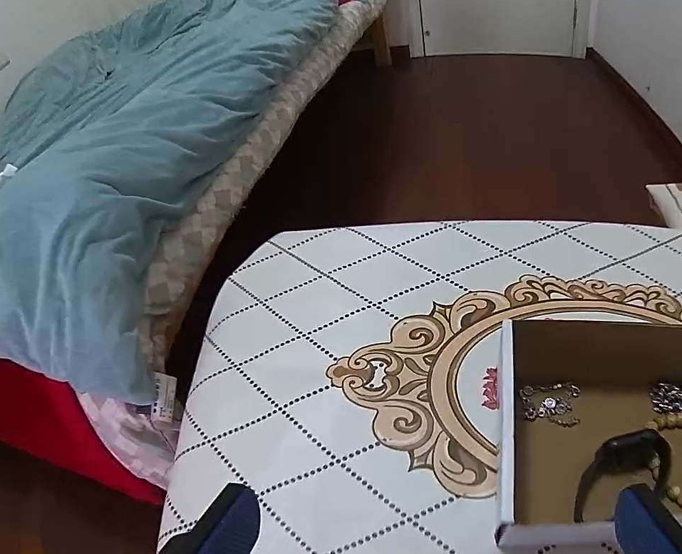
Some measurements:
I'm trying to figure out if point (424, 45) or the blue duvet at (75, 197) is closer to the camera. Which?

The nearer one is the blue duvet at (75, 197).

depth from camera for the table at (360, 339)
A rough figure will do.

Roughly 34 centimetres.

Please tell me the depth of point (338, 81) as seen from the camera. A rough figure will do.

199 centimetres, roughly.

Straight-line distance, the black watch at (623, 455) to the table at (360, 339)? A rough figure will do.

The distance is about 21 centimetres.

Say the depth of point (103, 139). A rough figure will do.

I'd say 44 centimetres.

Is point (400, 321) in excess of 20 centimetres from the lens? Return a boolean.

true

